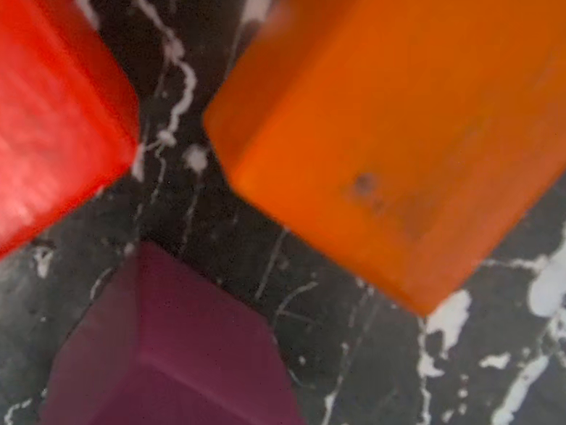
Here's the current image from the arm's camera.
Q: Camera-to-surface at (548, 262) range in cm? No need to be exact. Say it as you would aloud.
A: Ten centimetres.
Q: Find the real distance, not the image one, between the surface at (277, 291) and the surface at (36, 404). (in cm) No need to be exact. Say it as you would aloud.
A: Five centimetres.
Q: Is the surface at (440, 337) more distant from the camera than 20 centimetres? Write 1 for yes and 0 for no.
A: 0
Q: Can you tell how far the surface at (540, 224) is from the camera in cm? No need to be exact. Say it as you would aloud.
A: Ten centimetres.
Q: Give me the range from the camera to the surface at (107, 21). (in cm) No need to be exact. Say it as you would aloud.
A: Seven centimetres.
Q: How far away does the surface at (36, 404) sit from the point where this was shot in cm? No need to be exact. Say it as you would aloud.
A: Nine centimetres.
